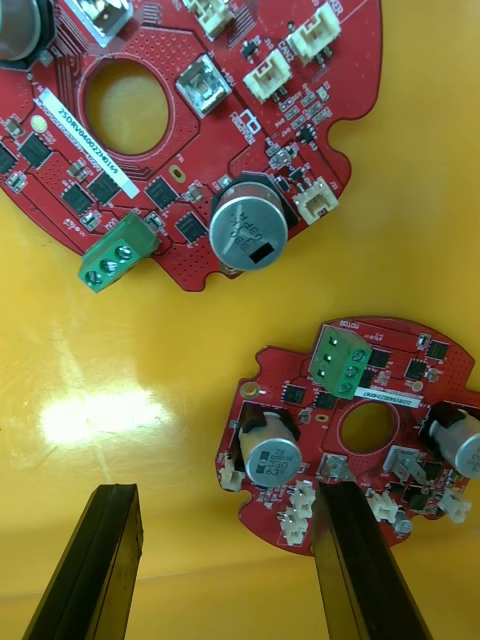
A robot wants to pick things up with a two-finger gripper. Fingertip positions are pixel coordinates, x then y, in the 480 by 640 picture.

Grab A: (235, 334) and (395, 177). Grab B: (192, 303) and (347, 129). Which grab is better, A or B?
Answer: B

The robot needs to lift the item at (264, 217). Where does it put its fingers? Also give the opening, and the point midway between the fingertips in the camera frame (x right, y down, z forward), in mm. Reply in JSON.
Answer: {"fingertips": [[170, 213], [334, 219]], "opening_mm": 38, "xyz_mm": [5, -22, 90]}

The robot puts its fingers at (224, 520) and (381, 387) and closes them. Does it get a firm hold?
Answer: No

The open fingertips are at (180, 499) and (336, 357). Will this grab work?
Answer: Yes

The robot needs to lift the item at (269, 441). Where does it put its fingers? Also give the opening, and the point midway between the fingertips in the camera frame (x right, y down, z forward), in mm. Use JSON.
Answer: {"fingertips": [[210, 353], [297, 497]], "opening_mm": 69, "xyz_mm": [9, 39, 124]}

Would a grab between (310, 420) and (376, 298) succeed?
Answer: No

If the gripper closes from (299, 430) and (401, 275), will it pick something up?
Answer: No

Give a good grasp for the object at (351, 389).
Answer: [[292, 338], [391, 384]]

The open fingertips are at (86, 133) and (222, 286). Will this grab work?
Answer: No

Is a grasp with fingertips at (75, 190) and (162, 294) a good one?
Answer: Yes

